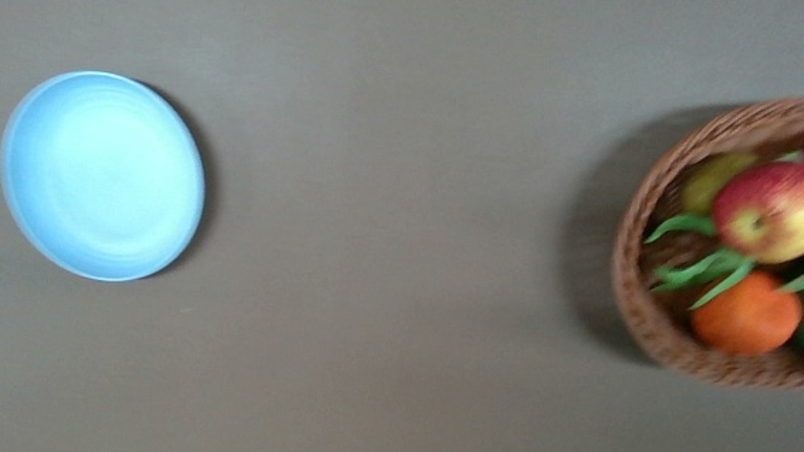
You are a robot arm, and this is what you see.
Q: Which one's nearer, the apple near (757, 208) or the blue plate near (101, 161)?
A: the apple
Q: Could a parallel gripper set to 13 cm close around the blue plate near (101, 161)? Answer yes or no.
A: no
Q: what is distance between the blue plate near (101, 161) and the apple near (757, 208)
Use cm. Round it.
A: 56 cm
